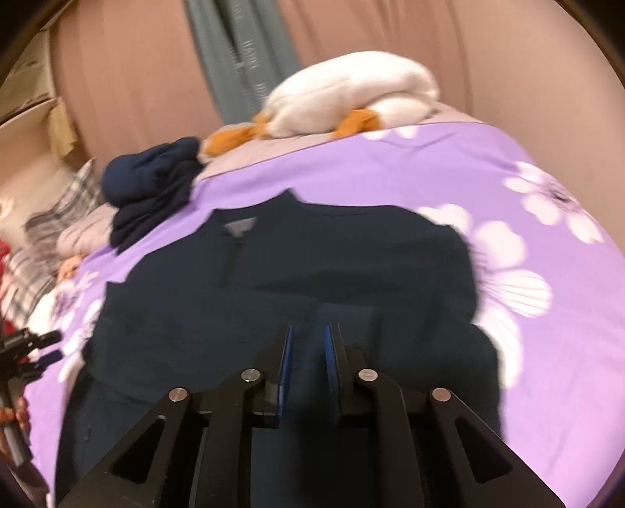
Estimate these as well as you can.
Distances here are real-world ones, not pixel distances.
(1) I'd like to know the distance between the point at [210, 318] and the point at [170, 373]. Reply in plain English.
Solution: Roughly 70 millimeters in a straight line.
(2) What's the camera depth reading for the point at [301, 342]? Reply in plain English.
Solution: 180 millimeters or so.
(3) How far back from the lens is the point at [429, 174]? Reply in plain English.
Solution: Somewhere near 371 millimeters.
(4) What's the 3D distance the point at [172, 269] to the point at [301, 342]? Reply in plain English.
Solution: About 265 millimeters, straight-line.
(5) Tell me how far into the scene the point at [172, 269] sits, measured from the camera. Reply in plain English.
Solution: I'd estimate 331 millimeters.
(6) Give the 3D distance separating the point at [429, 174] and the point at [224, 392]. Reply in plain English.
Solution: Approximately 441 millimeters.
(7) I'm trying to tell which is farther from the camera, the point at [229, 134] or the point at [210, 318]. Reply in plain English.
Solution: It would be the point at [229, 134].
